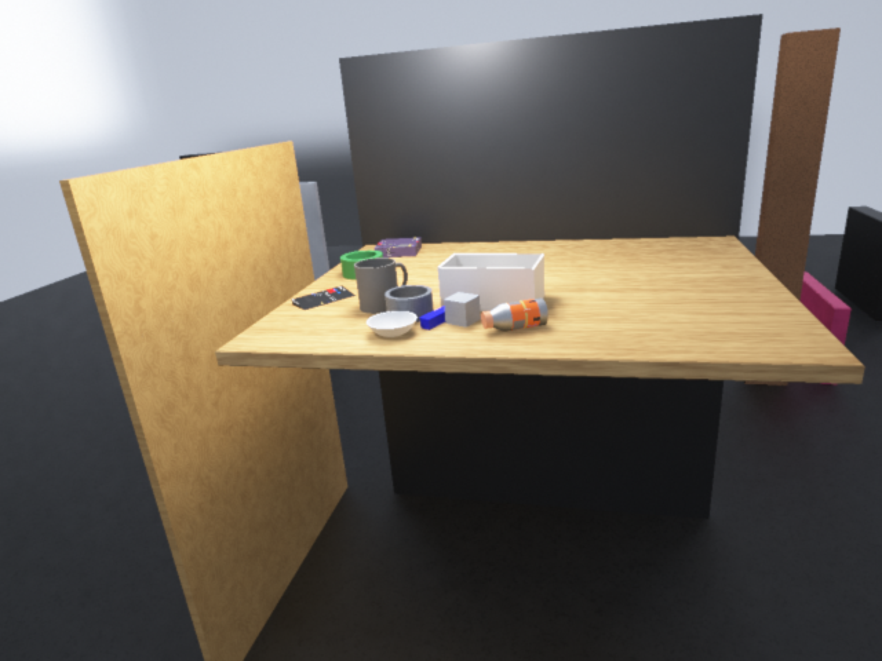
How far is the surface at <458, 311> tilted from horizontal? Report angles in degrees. 90
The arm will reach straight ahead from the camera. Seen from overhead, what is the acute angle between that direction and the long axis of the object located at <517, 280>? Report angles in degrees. 69
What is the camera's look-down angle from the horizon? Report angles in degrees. 21
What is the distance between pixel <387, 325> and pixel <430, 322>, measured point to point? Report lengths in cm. 8
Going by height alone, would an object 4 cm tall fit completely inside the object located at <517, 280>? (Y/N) Y.
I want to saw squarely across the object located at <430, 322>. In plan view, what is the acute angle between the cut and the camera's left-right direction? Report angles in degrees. 40
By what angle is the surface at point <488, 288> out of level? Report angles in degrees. 90
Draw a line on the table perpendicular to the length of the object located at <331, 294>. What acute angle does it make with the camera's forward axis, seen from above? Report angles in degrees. 39
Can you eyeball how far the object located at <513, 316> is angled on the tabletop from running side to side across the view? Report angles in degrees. 13
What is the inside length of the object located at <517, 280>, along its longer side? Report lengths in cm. 18
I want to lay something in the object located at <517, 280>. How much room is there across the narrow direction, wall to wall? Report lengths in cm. 10
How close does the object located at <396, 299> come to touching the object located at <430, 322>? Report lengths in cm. 2
